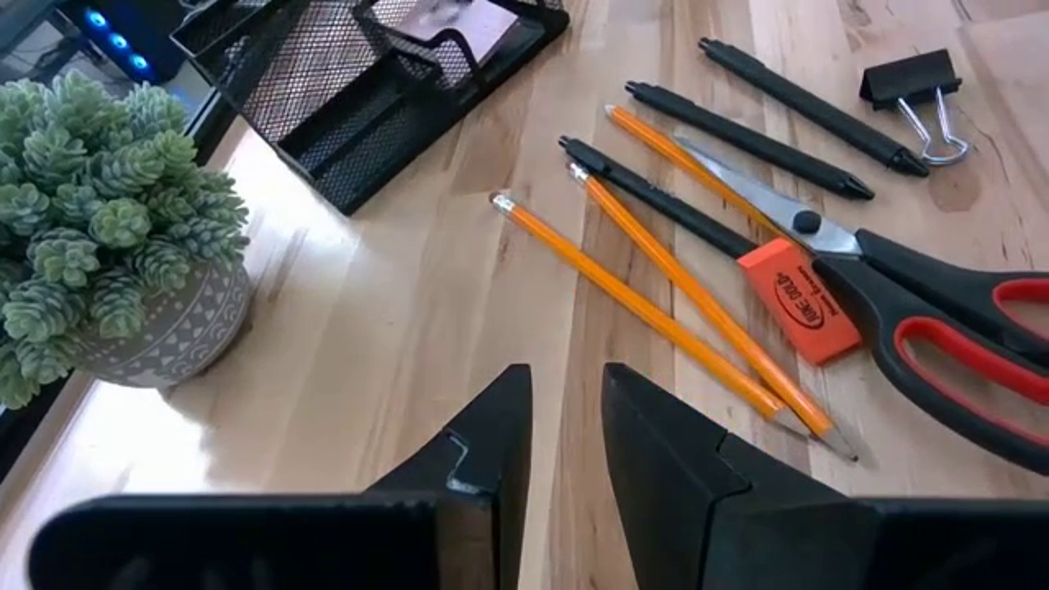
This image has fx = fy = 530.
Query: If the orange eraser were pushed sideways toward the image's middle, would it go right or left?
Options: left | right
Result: left
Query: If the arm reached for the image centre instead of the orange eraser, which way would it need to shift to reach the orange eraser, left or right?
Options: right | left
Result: right
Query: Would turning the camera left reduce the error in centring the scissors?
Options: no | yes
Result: no
